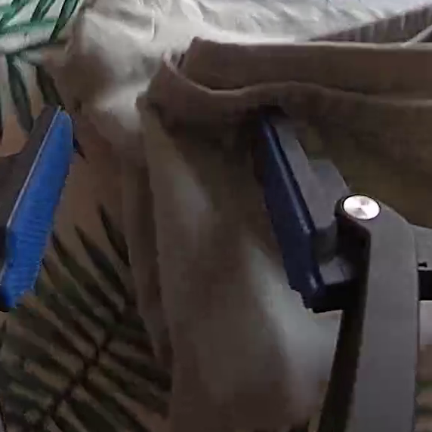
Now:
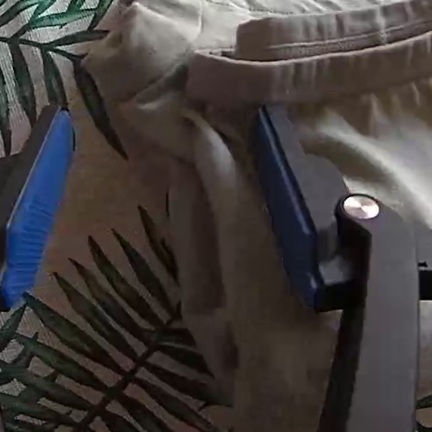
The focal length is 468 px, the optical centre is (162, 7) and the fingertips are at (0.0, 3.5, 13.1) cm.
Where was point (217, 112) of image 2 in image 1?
[177, 115]
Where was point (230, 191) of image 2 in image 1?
[188, 189]
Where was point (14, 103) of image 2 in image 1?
out of view
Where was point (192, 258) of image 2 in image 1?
[144, 250]
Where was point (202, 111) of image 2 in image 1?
[158, 115]
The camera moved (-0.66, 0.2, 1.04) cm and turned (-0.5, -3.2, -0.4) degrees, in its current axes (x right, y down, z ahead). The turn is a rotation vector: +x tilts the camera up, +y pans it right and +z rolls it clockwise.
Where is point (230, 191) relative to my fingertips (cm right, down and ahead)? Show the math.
Match in image 1: (188, 189)
Lens distortion: too large to triangulate
Estimated depth ≈ 11.2 cm
Right of the camera ≈ 1.7 cm
Down from the camera ≈ 4.7 cm
Offset = (right, down, depth) − fingertips = (1.7, 4.7, 11.2) − (0.0, 3.5, 13.1) = (1.7, 1.2, -1.9) cm
Between the fingers? yes
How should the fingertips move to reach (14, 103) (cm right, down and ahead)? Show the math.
Match in image 1: out of view, so can't triangulate
Estimated depth ≈ 15.6 cm
Right of the camera ≈ -5.2 cm
Down from the camera ≈ 3.4 cm
Offset = (right, down, depth) − fingertips = (-5.2, 3.4, 15.6) − (0.0, 3.5, 13.1) = (-5.2, -0.1, 2.5) cm
Between the fingers? no
